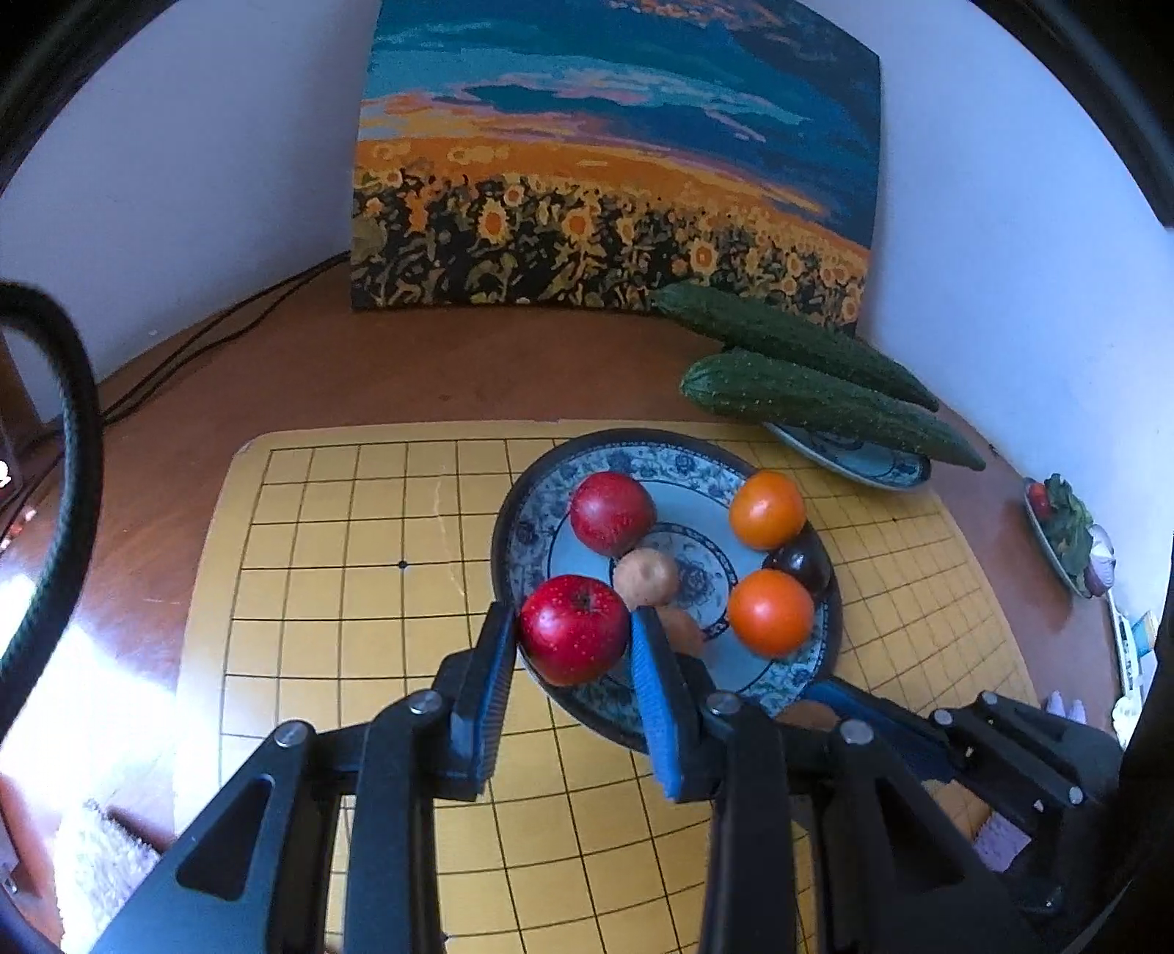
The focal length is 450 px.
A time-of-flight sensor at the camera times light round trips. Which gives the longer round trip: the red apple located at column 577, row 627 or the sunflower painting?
the sunflower painting
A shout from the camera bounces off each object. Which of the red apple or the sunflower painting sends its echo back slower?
the sunflower painting
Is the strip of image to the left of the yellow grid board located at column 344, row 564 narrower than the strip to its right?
yes
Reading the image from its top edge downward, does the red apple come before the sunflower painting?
no
